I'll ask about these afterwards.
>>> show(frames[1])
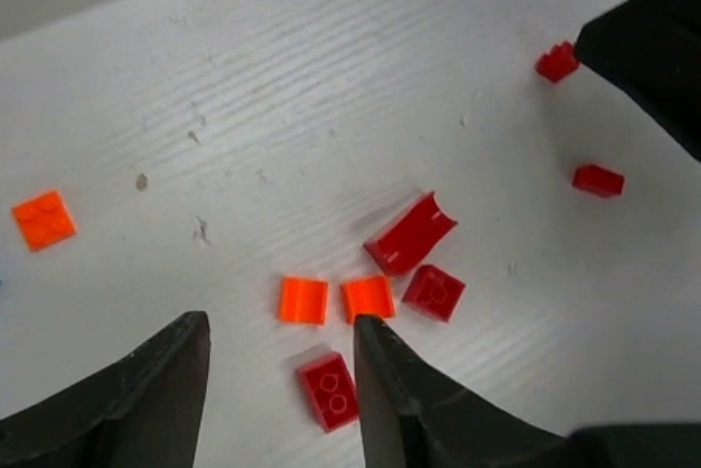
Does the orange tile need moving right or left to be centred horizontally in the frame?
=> right
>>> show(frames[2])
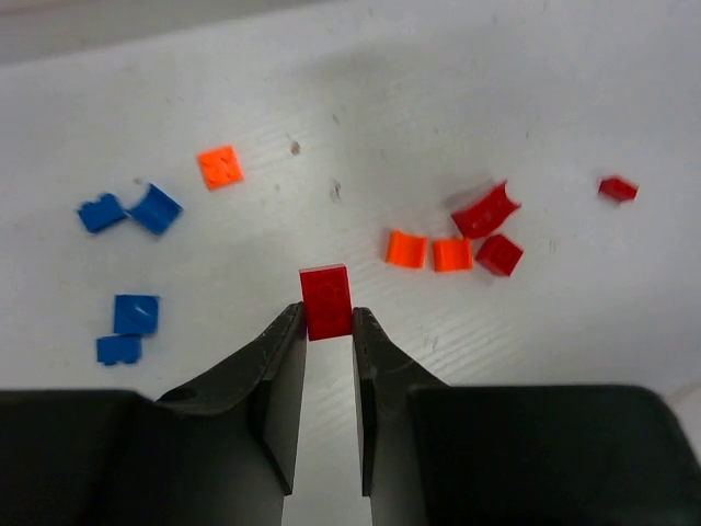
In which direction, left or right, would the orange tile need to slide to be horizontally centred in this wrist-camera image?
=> right
